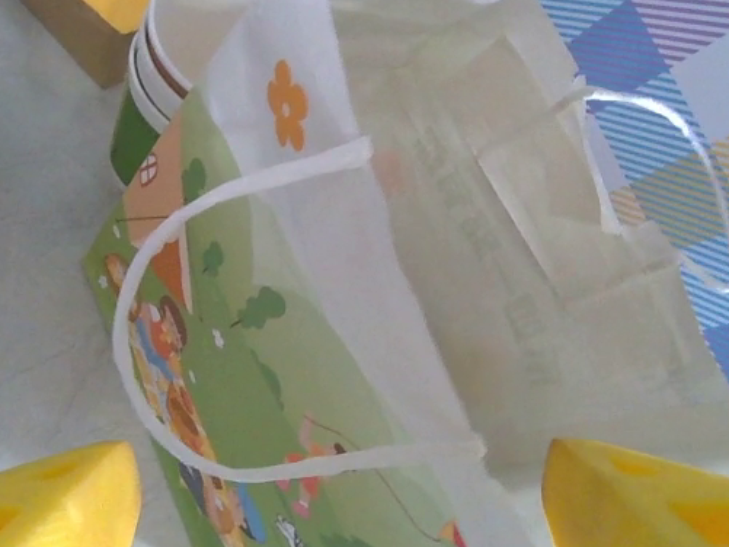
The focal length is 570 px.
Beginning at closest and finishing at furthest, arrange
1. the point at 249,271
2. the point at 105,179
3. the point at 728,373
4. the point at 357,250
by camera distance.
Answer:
1. the point at 357,250
2. the point at 249,271
3. the point at 105,179
4. the point at 728,373

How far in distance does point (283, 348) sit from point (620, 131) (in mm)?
573

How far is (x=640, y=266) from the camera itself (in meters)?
0.232

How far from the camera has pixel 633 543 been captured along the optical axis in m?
0.070

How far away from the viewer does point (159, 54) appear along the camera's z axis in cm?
26.0

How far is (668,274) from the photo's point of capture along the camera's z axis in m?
0.228

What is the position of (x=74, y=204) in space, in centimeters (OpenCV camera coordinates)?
(-18.6, -4.4, 35.4)

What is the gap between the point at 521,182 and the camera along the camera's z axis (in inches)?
9.86

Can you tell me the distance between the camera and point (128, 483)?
0.090 meters

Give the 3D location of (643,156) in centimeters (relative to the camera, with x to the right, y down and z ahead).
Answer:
(30.3, -12.8, 62.9)

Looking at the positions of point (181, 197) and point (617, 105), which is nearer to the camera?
point (181, 197)

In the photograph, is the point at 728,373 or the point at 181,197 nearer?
the point at 181,197

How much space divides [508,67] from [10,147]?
11.81 inches

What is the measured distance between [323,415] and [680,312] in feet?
0.473

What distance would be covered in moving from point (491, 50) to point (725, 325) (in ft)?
1.689

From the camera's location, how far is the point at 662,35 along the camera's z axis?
0.588 meters

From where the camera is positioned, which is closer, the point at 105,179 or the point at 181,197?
the point at 181,197

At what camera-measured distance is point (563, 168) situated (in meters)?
0.239

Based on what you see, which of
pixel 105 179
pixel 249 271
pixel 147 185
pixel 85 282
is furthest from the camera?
pixel 105 179

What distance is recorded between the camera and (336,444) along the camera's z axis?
0.612ft

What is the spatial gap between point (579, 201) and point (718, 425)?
0.097 meters

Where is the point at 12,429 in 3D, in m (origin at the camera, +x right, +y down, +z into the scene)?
(-0.189, 0.084, 0.297)

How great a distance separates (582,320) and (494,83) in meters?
0.107
